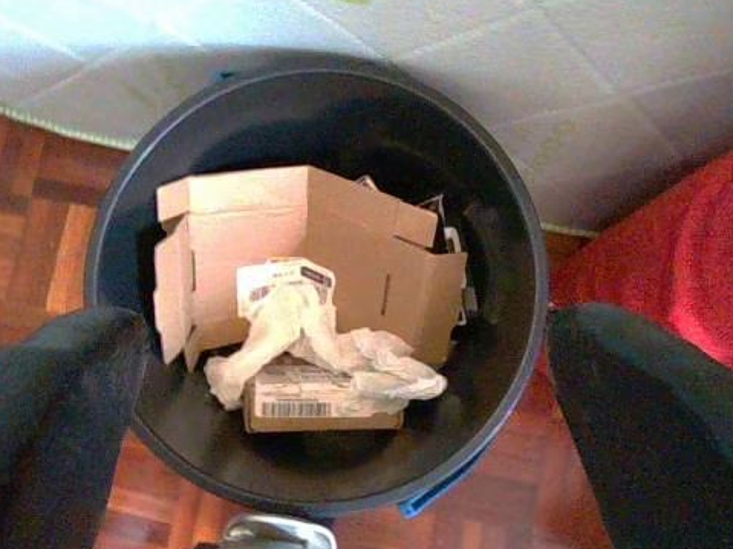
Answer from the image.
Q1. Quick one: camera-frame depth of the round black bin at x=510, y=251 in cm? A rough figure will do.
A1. 44 centimetres

